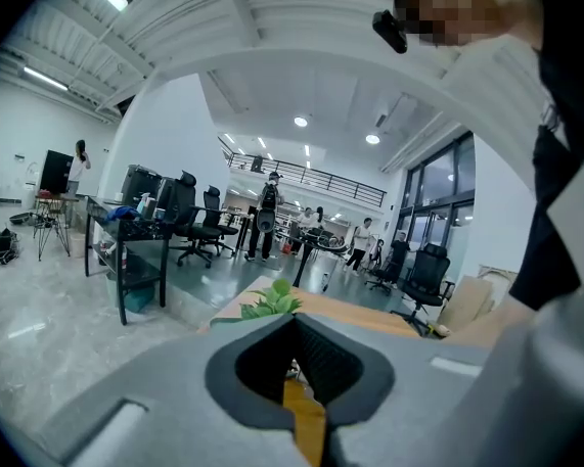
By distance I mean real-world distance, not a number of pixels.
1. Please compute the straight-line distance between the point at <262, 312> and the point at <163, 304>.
160.8 cm
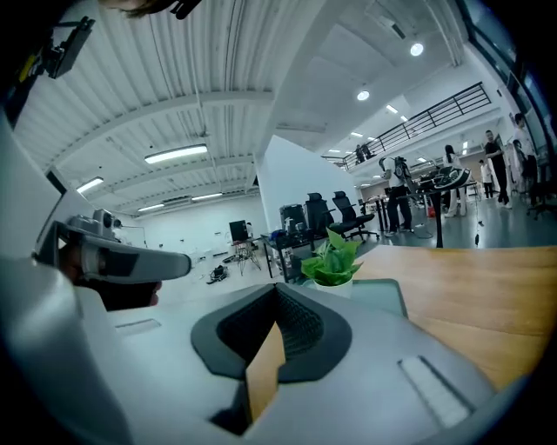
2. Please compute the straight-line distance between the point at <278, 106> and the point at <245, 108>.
55.2 cm
